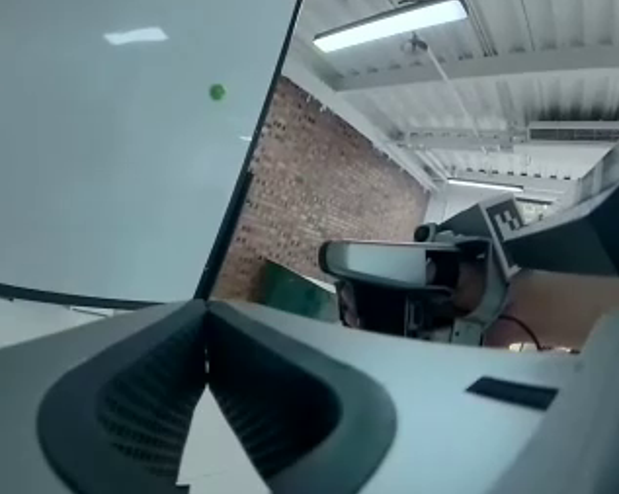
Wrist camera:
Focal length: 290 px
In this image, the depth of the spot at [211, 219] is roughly 26 inches.
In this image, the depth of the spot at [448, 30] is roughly 95 inches.
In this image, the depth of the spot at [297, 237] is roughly 145 inches.
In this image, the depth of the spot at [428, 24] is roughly 72 inches.
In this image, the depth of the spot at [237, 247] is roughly 122 inches.
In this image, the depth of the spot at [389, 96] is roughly 146 inches.
